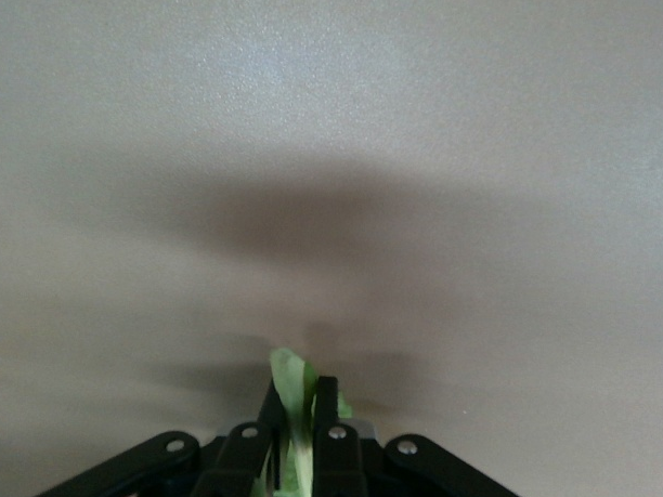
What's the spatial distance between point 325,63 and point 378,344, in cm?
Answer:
11.0
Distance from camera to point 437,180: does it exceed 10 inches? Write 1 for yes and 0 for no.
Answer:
0
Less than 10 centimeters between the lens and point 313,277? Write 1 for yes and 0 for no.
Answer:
0
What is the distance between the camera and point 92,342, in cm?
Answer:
16.8
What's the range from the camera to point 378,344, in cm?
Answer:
17.3
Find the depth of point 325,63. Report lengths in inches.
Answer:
5.8
